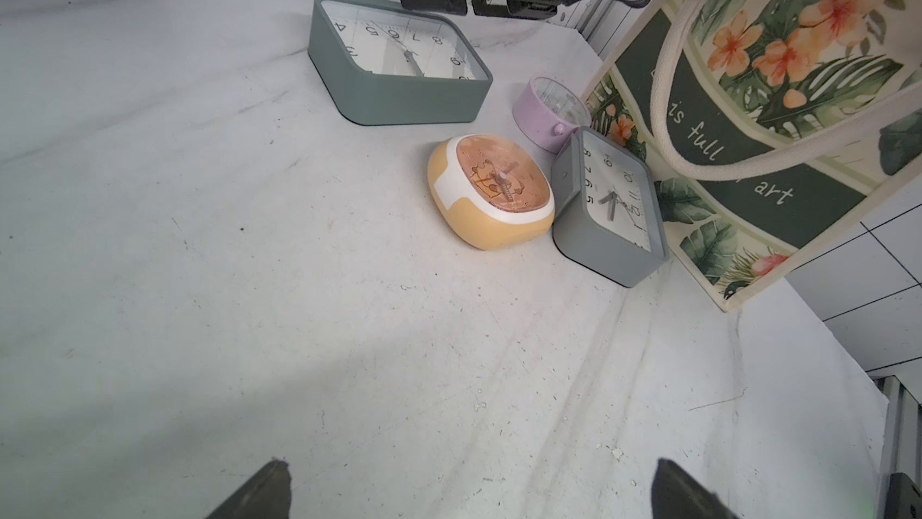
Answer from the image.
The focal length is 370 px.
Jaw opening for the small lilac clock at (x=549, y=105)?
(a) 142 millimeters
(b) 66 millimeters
b
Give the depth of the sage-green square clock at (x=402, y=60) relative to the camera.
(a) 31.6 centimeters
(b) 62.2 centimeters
a
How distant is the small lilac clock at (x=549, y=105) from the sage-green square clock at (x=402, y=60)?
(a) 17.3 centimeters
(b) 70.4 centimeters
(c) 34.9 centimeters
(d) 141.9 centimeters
a
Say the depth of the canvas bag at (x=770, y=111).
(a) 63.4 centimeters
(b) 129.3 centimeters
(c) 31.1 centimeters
c
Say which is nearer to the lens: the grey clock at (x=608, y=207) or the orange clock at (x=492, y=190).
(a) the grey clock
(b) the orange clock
b
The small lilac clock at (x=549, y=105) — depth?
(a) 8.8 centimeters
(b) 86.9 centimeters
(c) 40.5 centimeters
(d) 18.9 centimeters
c
